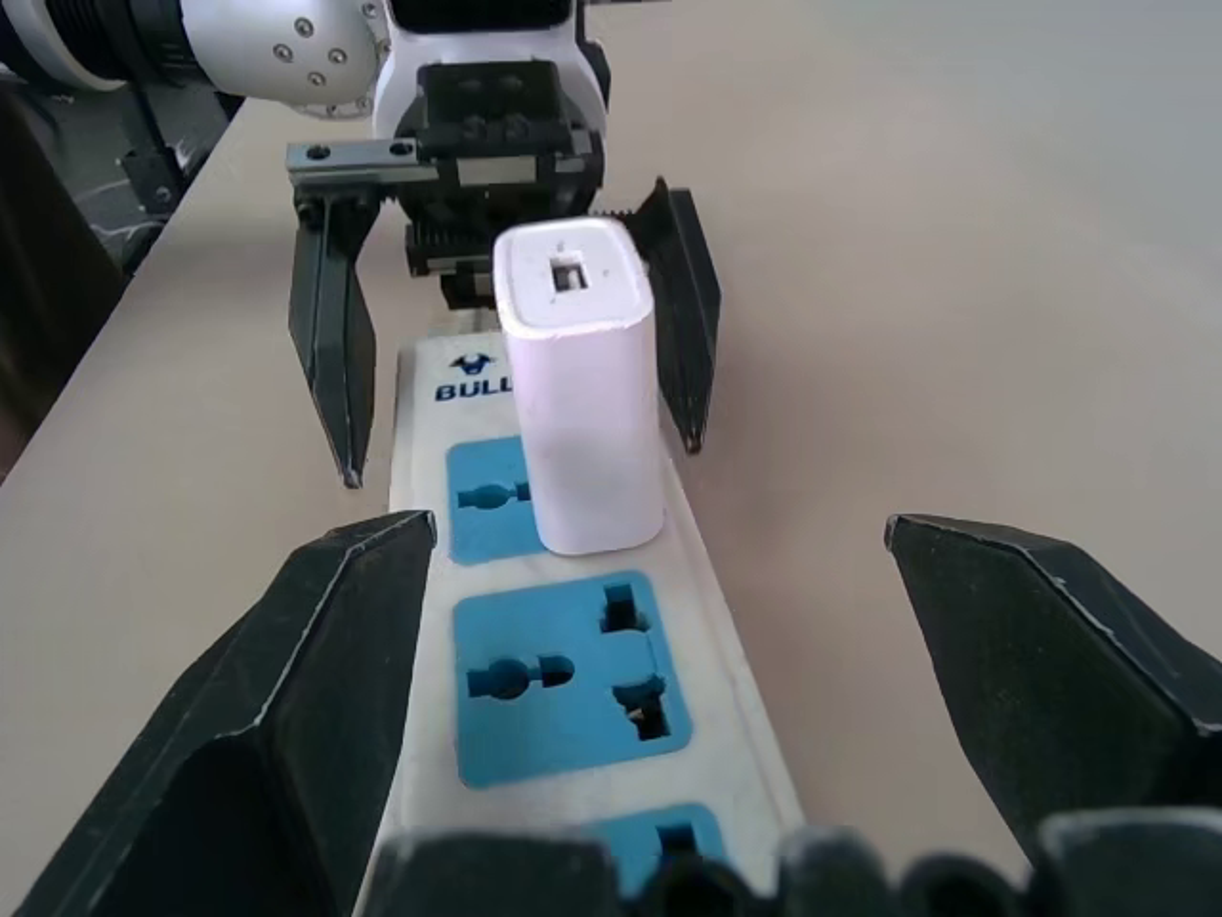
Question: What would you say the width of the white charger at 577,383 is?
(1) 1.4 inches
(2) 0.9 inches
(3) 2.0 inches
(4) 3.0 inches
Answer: 2

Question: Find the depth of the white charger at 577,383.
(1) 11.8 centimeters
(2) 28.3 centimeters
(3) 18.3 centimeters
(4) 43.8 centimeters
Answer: 1

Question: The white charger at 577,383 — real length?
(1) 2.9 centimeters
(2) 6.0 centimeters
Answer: 2

